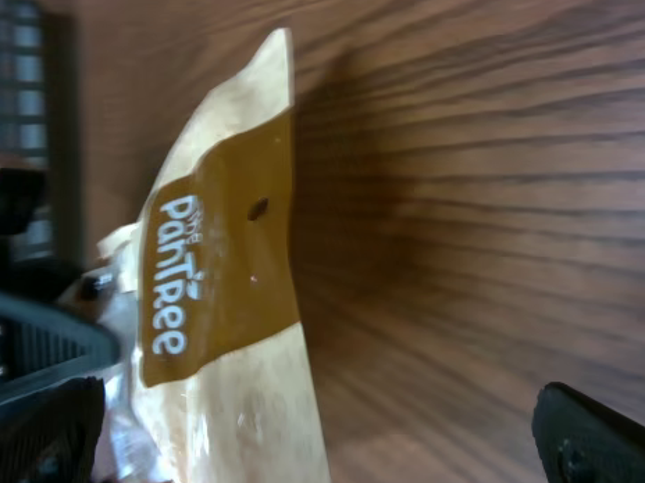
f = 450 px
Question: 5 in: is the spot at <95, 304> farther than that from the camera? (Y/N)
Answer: Y.

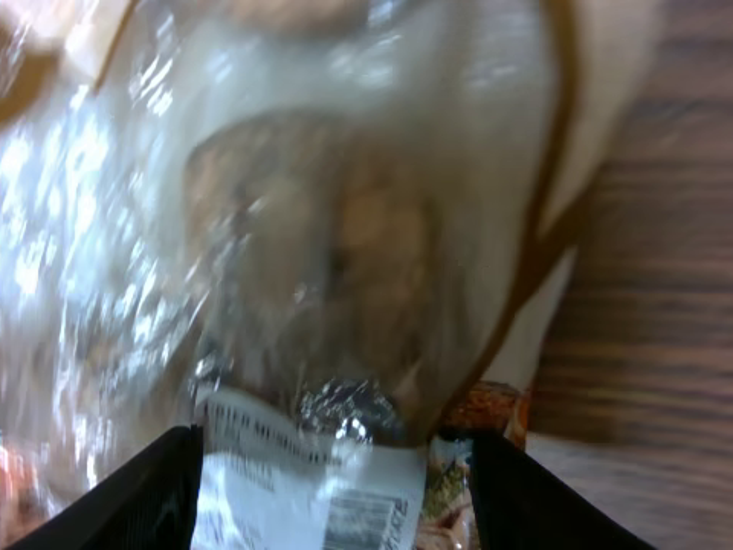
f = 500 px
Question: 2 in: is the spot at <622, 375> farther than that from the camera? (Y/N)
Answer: Y.

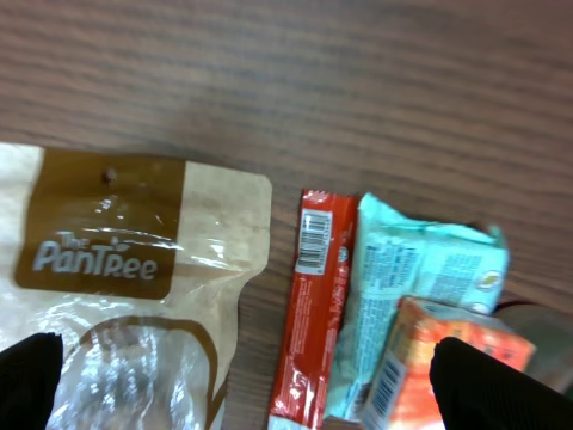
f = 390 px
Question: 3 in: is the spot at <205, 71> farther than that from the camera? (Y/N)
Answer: Y.

